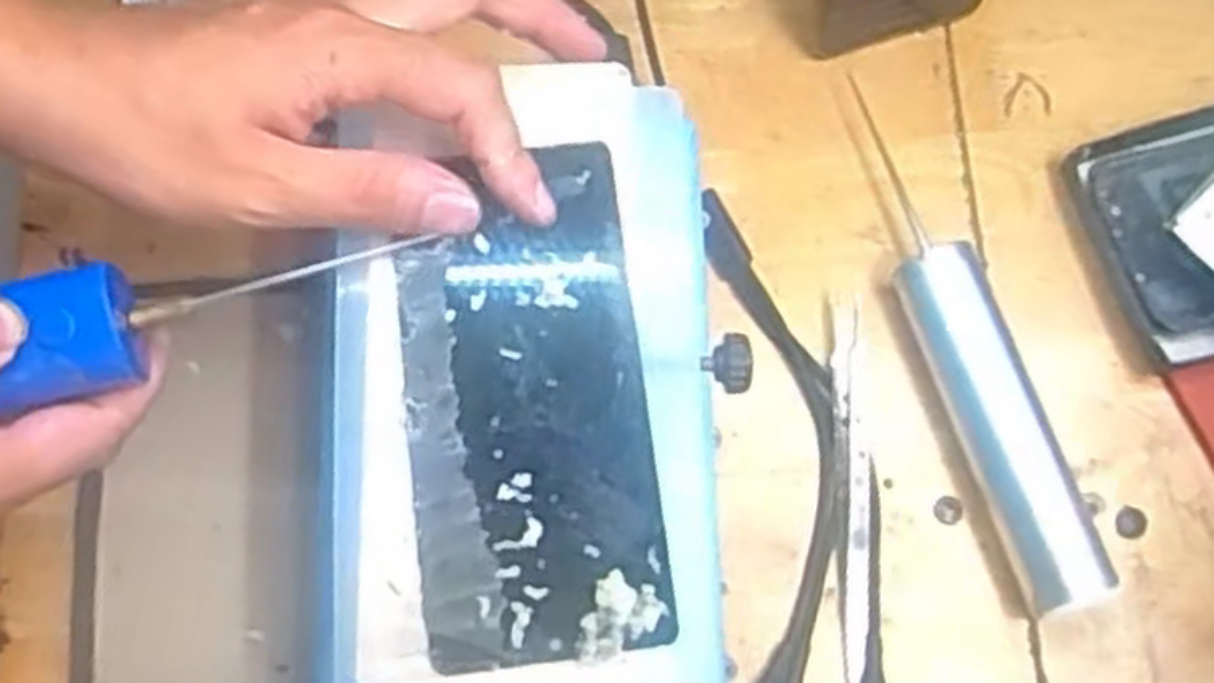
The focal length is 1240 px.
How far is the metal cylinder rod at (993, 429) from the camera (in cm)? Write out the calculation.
Endpoints: (926, 249), (1078, 604)
Actual size ≈ 15.0 cm
Size in the image = √((1078 − 926)² + (604 − 249)²) = 386 px
Distance = focal length × actual size ÷ size in the image = 1240 × 15.0 ÷ 386 = 48.2 cm
